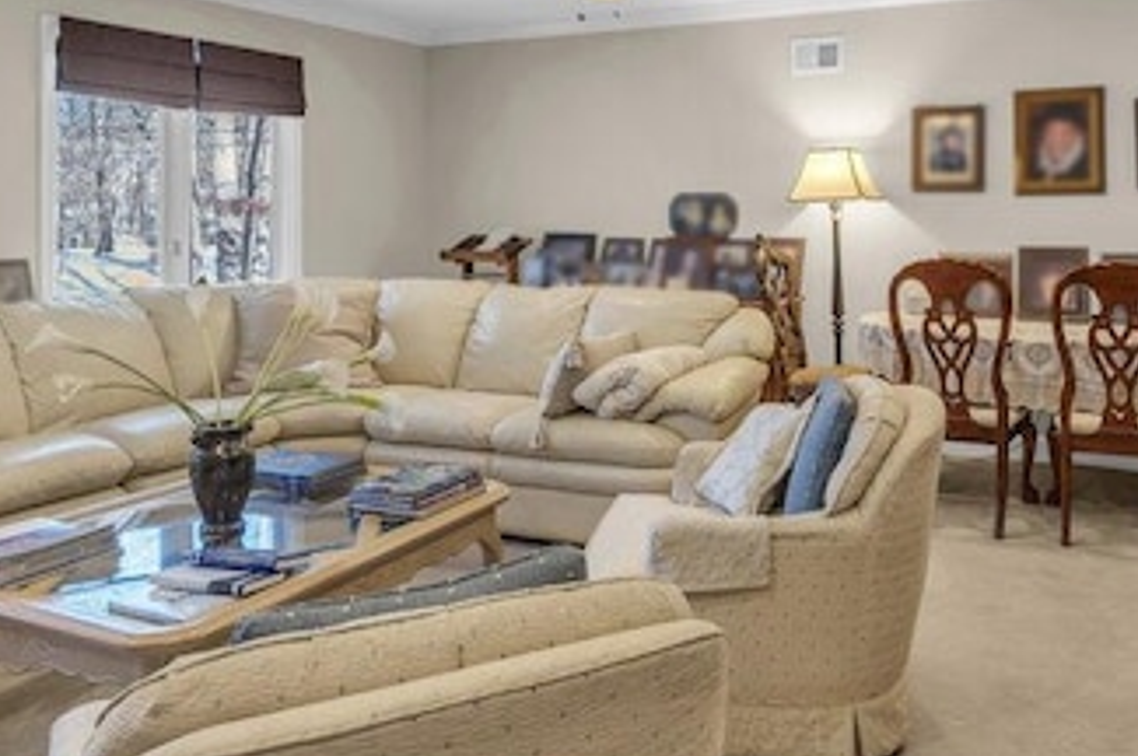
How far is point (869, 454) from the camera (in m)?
2.52
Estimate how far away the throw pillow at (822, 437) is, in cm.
257.8
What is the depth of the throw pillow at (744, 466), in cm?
269.7
